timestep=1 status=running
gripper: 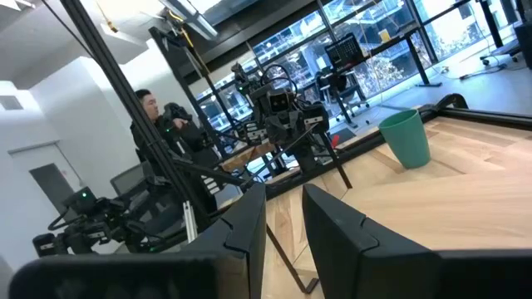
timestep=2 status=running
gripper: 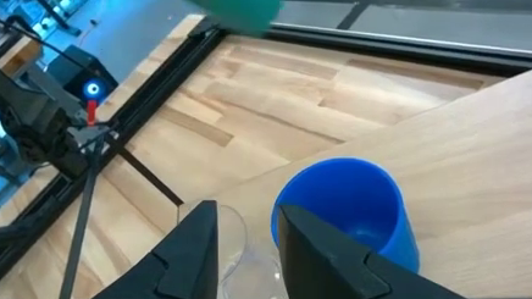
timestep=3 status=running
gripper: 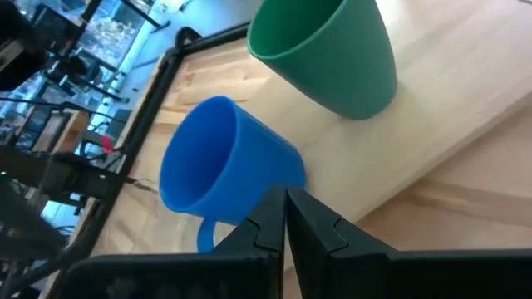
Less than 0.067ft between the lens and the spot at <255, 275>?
No
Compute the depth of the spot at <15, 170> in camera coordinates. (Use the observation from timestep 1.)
Around 11.1ft
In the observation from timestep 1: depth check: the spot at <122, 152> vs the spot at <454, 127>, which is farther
The spot at <122, 152>
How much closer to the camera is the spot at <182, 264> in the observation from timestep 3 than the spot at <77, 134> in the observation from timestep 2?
2.1ft
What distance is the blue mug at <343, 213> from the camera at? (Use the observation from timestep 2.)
Around 1.0ft
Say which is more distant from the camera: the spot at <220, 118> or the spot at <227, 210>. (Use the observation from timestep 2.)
The spot at <220, 118>
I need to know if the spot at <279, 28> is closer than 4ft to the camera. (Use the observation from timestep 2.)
Yes
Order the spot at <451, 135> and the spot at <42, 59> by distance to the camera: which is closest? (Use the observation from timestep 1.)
The spot at <451, 135>
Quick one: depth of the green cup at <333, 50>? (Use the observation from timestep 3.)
Around 0.5ft
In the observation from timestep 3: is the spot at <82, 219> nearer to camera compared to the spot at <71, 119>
Yes
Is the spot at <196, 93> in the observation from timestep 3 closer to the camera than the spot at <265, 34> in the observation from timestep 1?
Yes
